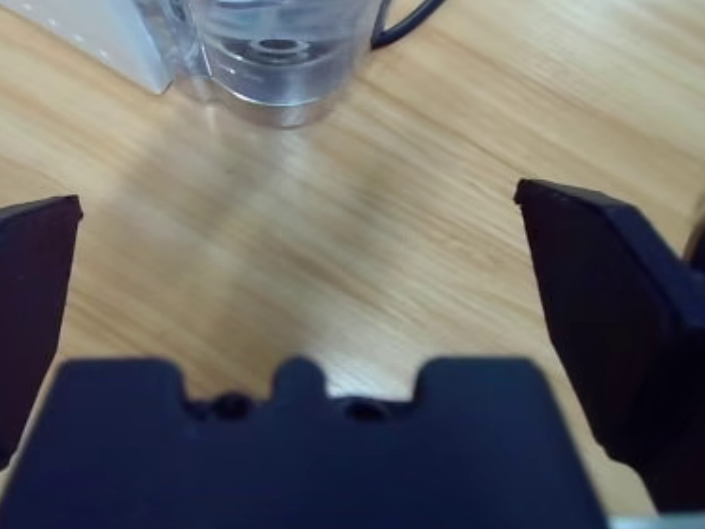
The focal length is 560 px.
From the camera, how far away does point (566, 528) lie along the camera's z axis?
0.154 feet

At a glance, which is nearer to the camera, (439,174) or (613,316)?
(613,316)

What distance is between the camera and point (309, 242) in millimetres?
236

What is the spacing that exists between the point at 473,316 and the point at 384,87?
0.346 ft

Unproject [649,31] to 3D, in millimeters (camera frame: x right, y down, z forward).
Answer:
(135, -107, 263)

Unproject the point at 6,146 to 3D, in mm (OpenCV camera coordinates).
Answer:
(-146, -50, 222)

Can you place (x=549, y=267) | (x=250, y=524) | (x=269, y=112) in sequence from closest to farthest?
(x=250, y=524) < (x=549, y=267) < (x=269, y=112)

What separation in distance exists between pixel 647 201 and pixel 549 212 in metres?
0.172

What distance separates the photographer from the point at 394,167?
243 millimetres

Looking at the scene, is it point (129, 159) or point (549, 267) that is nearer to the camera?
point (549, 267)

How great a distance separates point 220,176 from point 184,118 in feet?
0.100

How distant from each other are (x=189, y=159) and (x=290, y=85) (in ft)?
0.205

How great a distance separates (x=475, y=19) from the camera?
0.253 meters

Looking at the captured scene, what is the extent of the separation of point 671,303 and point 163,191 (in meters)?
0.196

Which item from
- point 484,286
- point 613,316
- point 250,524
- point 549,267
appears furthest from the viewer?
point 484,286

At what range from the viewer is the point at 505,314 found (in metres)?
0.244

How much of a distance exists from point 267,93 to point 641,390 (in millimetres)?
161

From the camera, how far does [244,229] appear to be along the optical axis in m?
0.232

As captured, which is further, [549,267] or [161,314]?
[161,314]

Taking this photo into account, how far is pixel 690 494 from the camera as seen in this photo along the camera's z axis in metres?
0.082

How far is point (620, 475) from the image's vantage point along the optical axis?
0.772 feet

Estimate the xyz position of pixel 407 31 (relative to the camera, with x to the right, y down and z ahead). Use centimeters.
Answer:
(2.4, -10.3, 24.4)

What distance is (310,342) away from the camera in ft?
0.762
